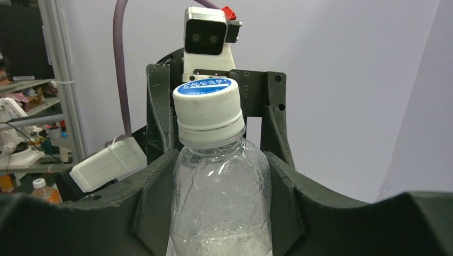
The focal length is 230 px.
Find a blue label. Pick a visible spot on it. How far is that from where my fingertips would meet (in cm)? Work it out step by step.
Where the fingertips would meet: at (220, 156), depth ≈ 14.9 cm
Blue label: at (203, 86), depth ≈ 9.9 cm
Forward = object depth − fingertip depth = 9.9 − 14.9 = -5.0 cm
Right of the fingertips ≈ -0.6 cm
Down from the fingertips ≈ -3.6 cm
Total distance = √(forward² + right² + down²) = √((-5.0)² + (-0.6)² + (-3.6)²) = 6.2 cm
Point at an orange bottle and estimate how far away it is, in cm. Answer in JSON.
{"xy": [46, 193], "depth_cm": 72.8}
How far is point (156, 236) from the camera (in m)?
0.100
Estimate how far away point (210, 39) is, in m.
0.245
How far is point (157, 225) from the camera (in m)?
0.101
